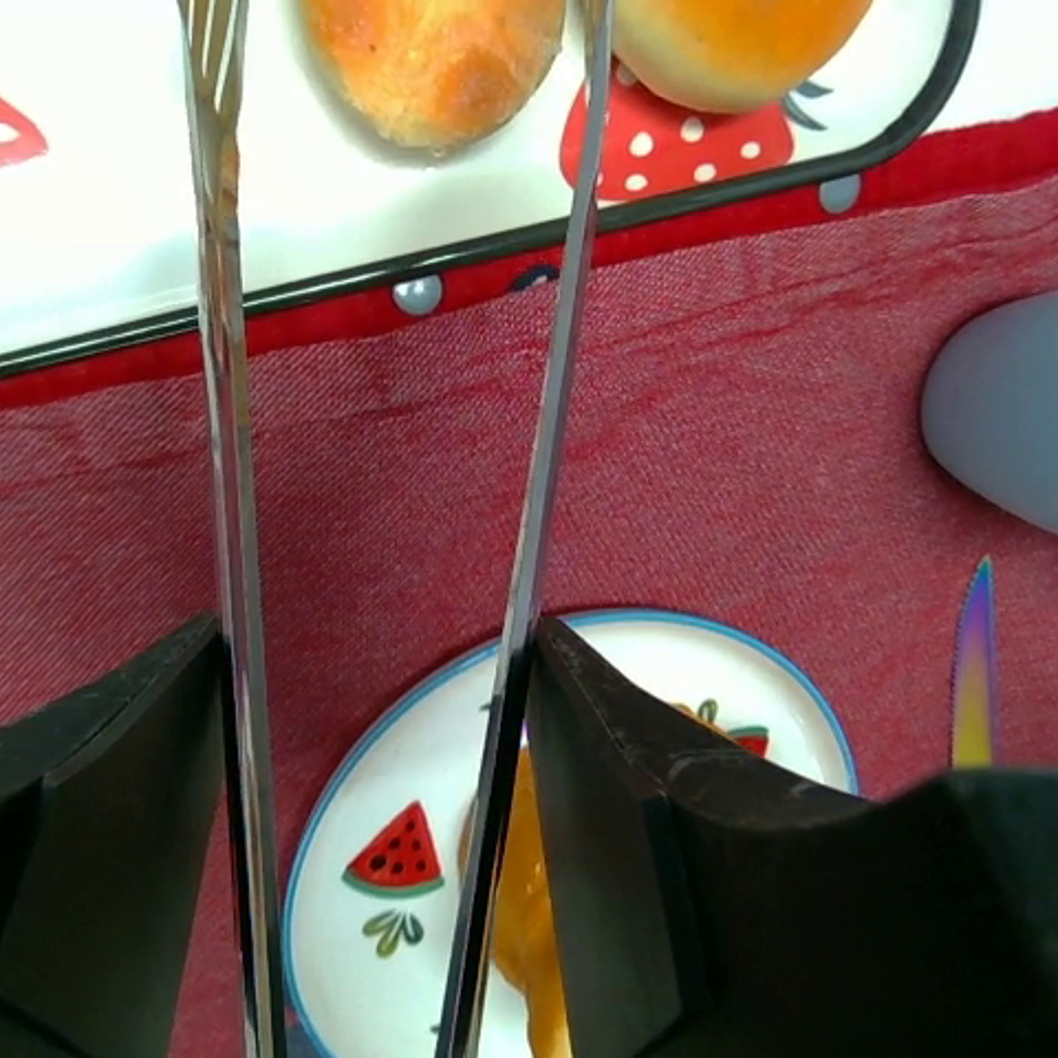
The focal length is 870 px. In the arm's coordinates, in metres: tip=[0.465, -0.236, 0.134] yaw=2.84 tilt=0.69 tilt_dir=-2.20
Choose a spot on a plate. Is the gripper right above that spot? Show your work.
Plate: at (364, 948)
Spot straight below the gripper: (302, 517)
Offset right in the picture ≈ 0.017 m
Offset up in the picture ≈ -0.152 m
Picture right, in the arm's axes = (cos(yaw), sin(yaw)) = (cos(2.84), sin(2.84)) = (-0.955, 0.297)
Picture up, in the arm's axes = (-sin(yaw), cos(yaw)) = (-0.297, -0.955)
Move = offset right × picture right + offset up × picture up = 0.017 × (-0.955, 0.297) + (-0.152) × (-0.297, -0.955) = (0.029, 0.150) m
New position = tip + move = (0.465, -0.236) + (0.029, 0.150) = (0.494, -0.086) m
Distance to move = √(0.029² + 0.150²) = 0.153 m
Lined up (within 0.02 m)? 0.153 ≥ 0.02, so no
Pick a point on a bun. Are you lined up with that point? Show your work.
Bun: at (437, 71)
Spot straight below the gripper: (302, 517)
Offset right in the picture ≈ 0.031 m
Offset up in the picture ≈ 0.109 m
Picture right, in the arm's axes = (cos(yaw), sin(yaw)) = (cos(2.84), sin(2.84)) = (-0.955, 0.297)
Picture up, in the arm's axes = (-sin(yaw), cos(yaw)) = (-0.297, -0.955)
Move = offset right × picture right + offset up × picture up = 0.031 × (-0.955, 0.297) + 0.109 × (-0.297, -0.955) = (-0.062, -0.095) m
New position = tip + move = (0.465, -0.236) + (-0.062, -0.095) = (0.403, -0.331) m
Distance to move = √((-0.062)² + (-0.095)²) = 0.113 m
Lined up (within 0.02 m)? 0.113 ≥ 0.02, so no
